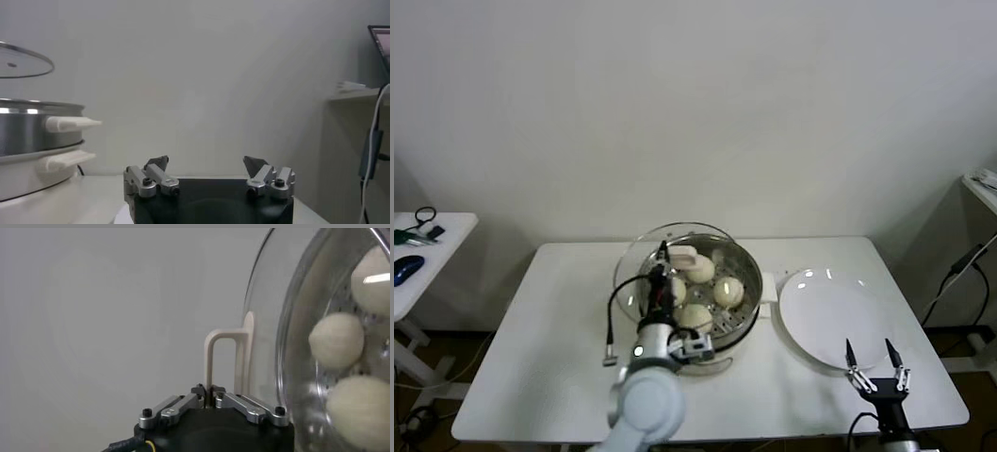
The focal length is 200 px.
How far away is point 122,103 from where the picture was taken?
67.7 centimetres

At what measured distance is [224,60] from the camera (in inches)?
27.29

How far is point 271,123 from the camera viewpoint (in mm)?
701

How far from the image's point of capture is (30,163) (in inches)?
10.95

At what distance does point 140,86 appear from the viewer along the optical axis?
2.230 ft

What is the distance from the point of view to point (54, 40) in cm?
67.1

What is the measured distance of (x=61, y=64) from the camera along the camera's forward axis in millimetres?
671

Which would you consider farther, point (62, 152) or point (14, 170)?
point (62, 152)

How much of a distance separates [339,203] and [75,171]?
835 mm

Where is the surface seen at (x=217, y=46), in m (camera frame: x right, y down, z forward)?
(0.068, -0.232, 0.692)

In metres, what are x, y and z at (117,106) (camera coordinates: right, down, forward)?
(-0.266, -0.025, 0.676)

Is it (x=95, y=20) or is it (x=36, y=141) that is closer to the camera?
(x=36, y=141)

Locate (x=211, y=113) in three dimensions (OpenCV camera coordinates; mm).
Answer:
(49, -5, 690)

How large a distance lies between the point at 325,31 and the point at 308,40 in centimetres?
7.1

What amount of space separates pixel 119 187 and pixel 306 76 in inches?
27.66

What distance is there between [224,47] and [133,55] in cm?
31.2

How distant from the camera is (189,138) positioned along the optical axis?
0.685 metres

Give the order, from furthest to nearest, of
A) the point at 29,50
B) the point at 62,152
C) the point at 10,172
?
1. the point at 29,50
2. the point at 62,152
3. the point at 10,172

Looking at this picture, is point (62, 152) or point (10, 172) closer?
point (10, 172)

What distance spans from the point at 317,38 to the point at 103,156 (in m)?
0.847

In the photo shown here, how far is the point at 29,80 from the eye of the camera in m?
0.668

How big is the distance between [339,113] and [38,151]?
854mm

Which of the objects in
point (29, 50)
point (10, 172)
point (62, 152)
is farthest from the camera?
point (29, 50)
